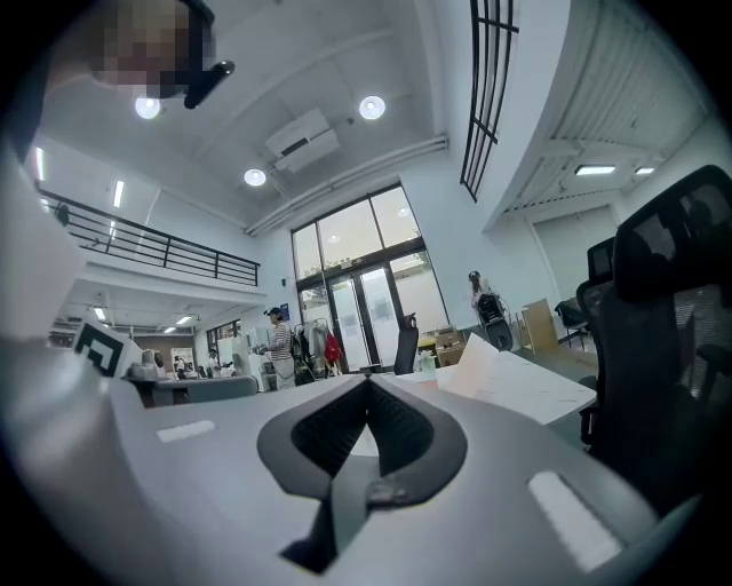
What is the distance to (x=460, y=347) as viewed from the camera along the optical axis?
7.384 ft

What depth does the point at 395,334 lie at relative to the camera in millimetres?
3503

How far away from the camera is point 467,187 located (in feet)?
9.705

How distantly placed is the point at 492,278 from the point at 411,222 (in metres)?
2.055

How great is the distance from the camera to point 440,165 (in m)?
3.283

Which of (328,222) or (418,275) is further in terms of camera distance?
(328,222)

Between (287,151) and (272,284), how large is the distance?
3247 mm

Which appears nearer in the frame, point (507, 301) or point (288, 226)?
point (507, 301)

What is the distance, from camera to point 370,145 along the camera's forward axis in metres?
3.543

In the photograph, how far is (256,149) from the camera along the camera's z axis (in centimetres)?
278.1

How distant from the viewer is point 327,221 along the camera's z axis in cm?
441.6

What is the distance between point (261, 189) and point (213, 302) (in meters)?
3.197

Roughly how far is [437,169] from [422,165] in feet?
1.282

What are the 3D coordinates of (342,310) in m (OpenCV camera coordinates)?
(-0.628, 0.499, 3.906)

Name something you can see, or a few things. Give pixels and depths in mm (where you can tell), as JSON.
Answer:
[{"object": "table", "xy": [539, 394]}, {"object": "raised lid", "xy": [476, 364], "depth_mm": 468}]

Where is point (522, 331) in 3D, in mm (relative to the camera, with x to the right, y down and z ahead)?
(2514, 698, 2247)

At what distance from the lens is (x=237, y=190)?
11.689ft

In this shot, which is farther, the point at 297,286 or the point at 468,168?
the point at 297,286
